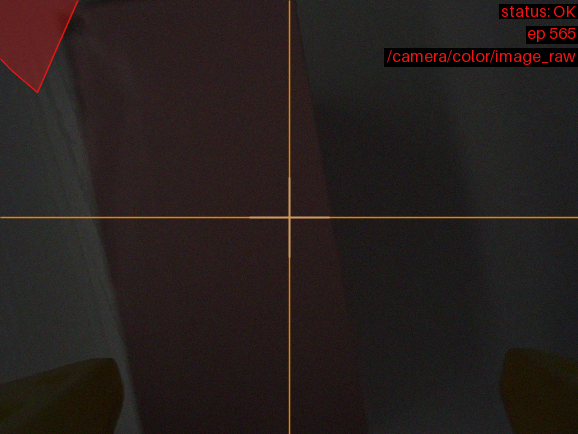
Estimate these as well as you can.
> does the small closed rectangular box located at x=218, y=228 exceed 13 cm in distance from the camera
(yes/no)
no
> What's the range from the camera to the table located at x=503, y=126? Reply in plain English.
From the viewpoint of this photo, the table located at x=503, y=126 is 16.3 cm away.
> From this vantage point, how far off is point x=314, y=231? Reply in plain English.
Seen from the camera, point x=314, y=231 lies at a depth of 7.0 cm.
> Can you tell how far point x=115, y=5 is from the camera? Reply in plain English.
From the lens, point x=115, y=5 is about 6.7 cm away.
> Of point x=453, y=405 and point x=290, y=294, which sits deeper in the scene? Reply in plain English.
Between point x=290, y=294 and point x=453, y=405, the one that lies farther from the camera is point x=453, y=405.
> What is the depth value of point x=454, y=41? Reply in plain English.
From the lens, point x=454, y=41 is about 16.1 cm away.
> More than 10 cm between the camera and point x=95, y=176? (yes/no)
no
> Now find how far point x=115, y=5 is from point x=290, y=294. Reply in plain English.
Between point x=290, y=294 and point x=115, y=5, the distance is 5.8 cm.
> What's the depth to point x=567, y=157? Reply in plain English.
From the viewpoint of this photo, point x=567, y=157 is 16.3 cm away.
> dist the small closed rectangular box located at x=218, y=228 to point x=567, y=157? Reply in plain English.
The 3D distance between the small closed rectangular box located at x=218, y=228 and point x=567, y=157 comes to 16.2 cm.
